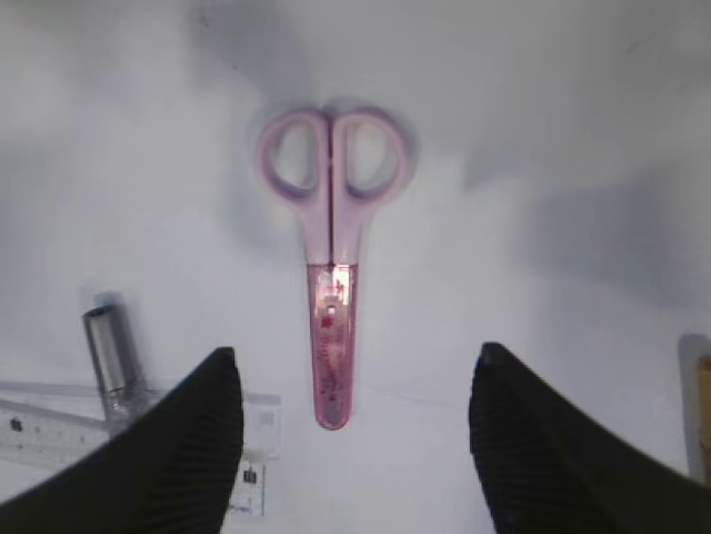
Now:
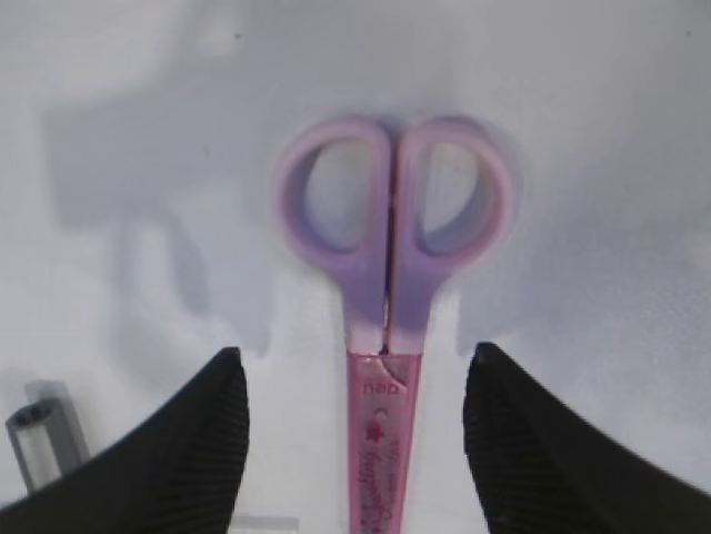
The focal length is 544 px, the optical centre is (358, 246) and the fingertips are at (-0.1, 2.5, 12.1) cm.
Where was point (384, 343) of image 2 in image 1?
[331, 257]
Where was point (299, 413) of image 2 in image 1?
[277, 312]
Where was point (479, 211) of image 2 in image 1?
[387, 168]
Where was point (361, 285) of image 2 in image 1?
[314, 219]
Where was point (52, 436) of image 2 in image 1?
[113, 327]
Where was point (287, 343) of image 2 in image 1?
[263, 257]
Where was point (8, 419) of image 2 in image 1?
[83, 314]
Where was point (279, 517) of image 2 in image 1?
[268, 395]
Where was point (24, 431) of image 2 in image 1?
[95, 320]
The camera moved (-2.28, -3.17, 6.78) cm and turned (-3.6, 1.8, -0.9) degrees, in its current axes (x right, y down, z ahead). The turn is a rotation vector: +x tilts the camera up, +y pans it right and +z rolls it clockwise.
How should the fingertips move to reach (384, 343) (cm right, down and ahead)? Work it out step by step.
Same point in image 1: (331, 257)
Lens distortion: small
Without the rotation = (331, 257) rotated by (3.6, -1.8, 0.9) degrees = (314, 222)
Shift in y = 222 - 343 = -121 px
Pixels from centre = 222 - 246 = -24 px
Depth = (focal length * move down - pixels from centre * move ahead) / shift = (544 * (-3.17) - (-24) * 6.78) / (-121) = (-1724.48 - (-162.72)) / (-121) = -1561.76 / (-121) = 12.9 cm
Right of the camera = (x - centre x) * depth / focal length = (384 - 358) * 12.9 / 544 = 0.6 cm
Down from the camera = (y - centre y) * depth / focal length = (343 - 246) * 12.9 / 544 = 2.3 cm
Offset = (right, down, depth) - fingertips = (0.6, 2.3, 12.9) - (-0.1, 2.5, 12.1) = (0.7, -0.2, 0.8) cm
Is that point where the fingertips would close? maybe
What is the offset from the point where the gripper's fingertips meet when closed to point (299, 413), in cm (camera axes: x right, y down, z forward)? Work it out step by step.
Same point in image 1: (277, 312)
Lens distortion: small
Without the rotation = (277, 312) rotated by (3.6, -1.8, 0.9) degrees = (259, 276)
Shift in y = 276 - 413 = -137 px
Pixels from centre = 276 - 246 = 30 px
Depth = (focal length * move down - pixels from centre * move ahead) / shift = (544 * (-3.17) - 30 * 6.78) / (-137) = (-1724.48 - 203.4) / (-137) = -1927.88 / (-137) = 14.1 cm
Right of the camera = (x - centre x) * depth / focal length = (299 - 358) * 14.1 / 544 = -1.5 cm
Down from the camera = (y - centre y) * depth / focal length = (413 - 246) * 14.1 / 544 = 4.3 cm
Offset = (right, down, depth) - fingertips = (-1.5, 4.3, 14.1) - (-0.1, 2.5, 12.1) = (-1.4, 1.8, 2.0) cm
Is that point where the fingertips would close? no
